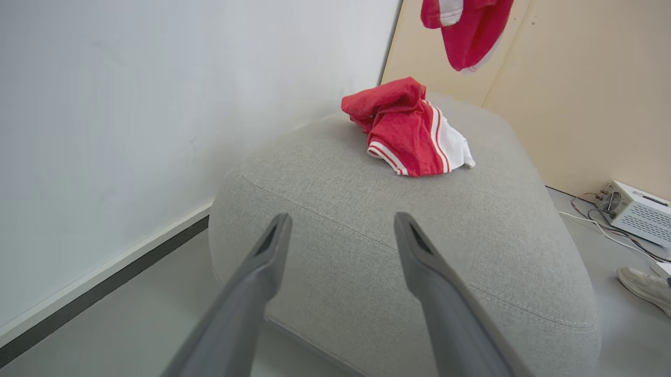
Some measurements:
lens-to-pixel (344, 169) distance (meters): 0.379
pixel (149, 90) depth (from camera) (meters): 0.434
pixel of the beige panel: (587, 95)
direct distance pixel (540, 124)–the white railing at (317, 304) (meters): can't see any white railing
